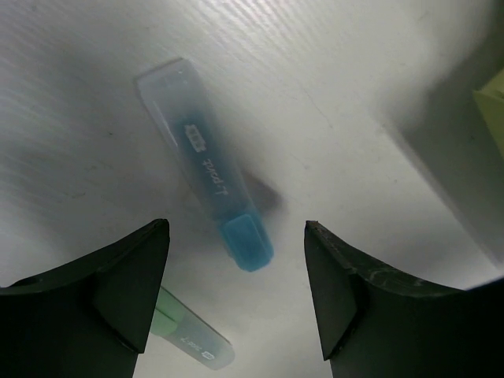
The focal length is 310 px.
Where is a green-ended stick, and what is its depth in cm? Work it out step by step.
Pixel: (193, 339)
Edge pixels: (177, 347), (200, 319)
Apparent size = √((200 − 177)² + (347 − 319)²) = 36 px
Actual size ≈ 2.3 cm
Distance from the camera = focal length × actual size / apparent size = 310 × 2.3 / 36 = 19.8 cm
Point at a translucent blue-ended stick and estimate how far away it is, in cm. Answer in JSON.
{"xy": [206, 169], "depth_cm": 13.5}
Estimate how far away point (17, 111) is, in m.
0.114
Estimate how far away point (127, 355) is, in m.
0.101
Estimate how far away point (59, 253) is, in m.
0.153
